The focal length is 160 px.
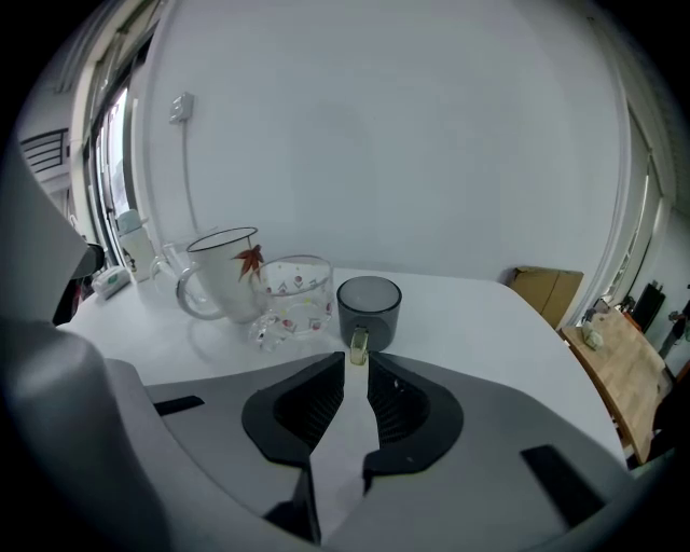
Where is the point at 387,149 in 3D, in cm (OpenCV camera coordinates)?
(8.3, -27.4, 30.0)

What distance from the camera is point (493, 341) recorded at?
0.436 ft

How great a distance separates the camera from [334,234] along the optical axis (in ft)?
1.328

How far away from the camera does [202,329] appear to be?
0.154 meters

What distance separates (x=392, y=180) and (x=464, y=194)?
180 millimetres

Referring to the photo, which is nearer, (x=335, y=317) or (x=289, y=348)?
(x=289, y=348)

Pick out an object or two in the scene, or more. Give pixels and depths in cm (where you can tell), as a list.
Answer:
- dark cup (369, 307)
- white mug (228, 273): 13.1 cm
- patterned glass cup (293, 292)

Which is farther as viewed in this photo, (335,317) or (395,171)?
(395,171)

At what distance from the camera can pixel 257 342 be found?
147 mm

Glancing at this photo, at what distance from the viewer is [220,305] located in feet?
0.473

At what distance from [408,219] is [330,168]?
0.218m

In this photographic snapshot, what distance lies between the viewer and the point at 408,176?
12.73 inches

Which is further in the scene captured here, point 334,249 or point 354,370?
point 334,249

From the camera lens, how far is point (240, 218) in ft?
1.327

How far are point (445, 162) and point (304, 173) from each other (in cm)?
32.9

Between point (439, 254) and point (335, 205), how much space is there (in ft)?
0.976

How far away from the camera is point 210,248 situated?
11.4cm

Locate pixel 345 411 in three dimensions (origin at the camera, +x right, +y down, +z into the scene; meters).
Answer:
(-0.003, 0.097, 0.095)
